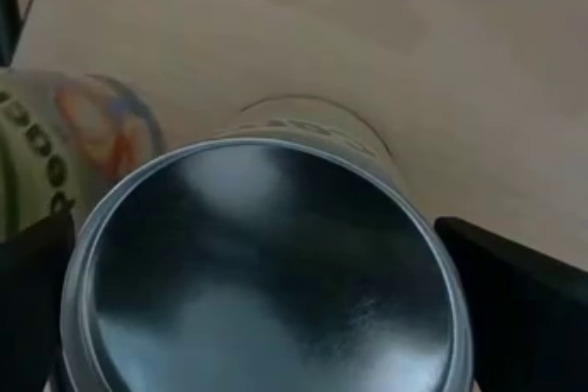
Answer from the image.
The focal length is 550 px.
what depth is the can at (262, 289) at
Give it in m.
Its depth is about 0.094 meters.
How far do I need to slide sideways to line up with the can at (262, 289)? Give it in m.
Roughly 0.002 meters left.
